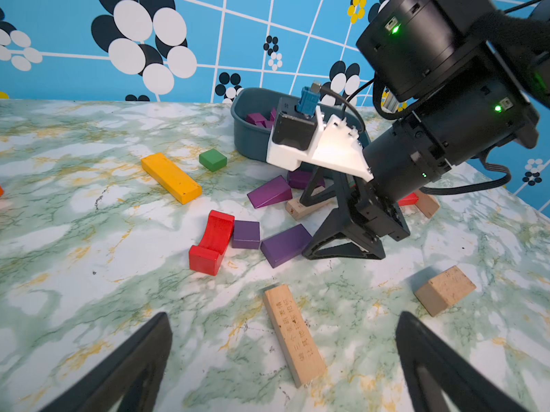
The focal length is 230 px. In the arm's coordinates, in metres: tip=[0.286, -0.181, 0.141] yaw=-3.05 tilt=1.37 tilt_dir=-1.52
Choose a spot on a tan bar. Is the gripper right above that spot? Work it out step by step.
Tan bar: at (293, 334)
Going straight down, the gripper lands at: (241, 405)
Error right in the image ≈ 0.039 m
Error up in the image ≈ 0.044 m
Image right, in the arm's axes = (cos(yaw), sin(yaw)) = (cos(-3.05), sin(-3.05)) = (-0.996, -0.091)
Image up, in the arm's axes = (-sin(yaw), cos(yaw)) = (0.091, -0.996)
Move = error right × image right + error up × image up = 0.039 × (-0.996, -0.091) + 0.044 × (0.091, -0.996) = (-0.035, -0.047) m
New position = tip + move = (0.286, -0.181) + (-0.035, -0.047) = (0.251, -0.228) m
Distance to move = √((-0.035)² + (-0.047)²) = 0.059 m
Lined up (within 0.02 m)? 0.059 ≥ 0.02, so no
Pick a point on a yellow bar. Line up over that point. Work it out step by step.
Yellow bar: at (171, 176)
Going straight down, the gripper lands at: (241, 405)
Error right in the image ≈ -0.122 m
Error up in the image ≈ 0.210 m
Image right, in the arm's axes = (cos(yaw), sin(yaw)) = (cos(-3.05), sin(-3.05)) = (-0.996, -0.091)
Image up, in the arm's axes = (-sin(yaw), cos(yaw)) = (0.091, -0.996)
Move = error right × image right + error up × image up = -0.122 × (-0.996, -0.091) + 0.210 × (0.091, -0.996) = (0.141, -0.198) m
New position = tip + move = (0.286, -0.181) + (0.141, -0.198) = (0.427, -0.379) m
Distance to move = √(0.141² + (-0.198)²) = 0.243 m
Lined up before moving (within 0.02 m)? 0.243 ≥ 0.02, so no
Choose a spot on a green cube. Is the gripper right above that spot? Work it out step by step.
Green cube: at (212, 159)
Going straight down, the gripper lands at: (241, 405)
Error right in the image ≈ -0.081 m
Error up in the image ≈ 0.264 m
Image right, in the arm's axes = (cos(yaw), sin(yaw)) = (cos(-3.05), sin(-3.05)) = (-0.996, -0.091)
Image up, in the arm's axes = (-sin(yaw), cos(yaw)) = (0.091, -0.996)
Move = error right × image right + error up × image up = -0.081 × (-0.996, -0.091) + 0.264 × (0.091, -0.996) = (0.105, -0.256) m
New position = tip + move = (0.286, -0.181) + (0.105, -0.256) = (0.391, -0.437) m
Distance to move = √(0.105² + (-0.256)²) = 0.277 m
Lined up (within 0.02 m)? 0.277 ≥ 0.02, so no
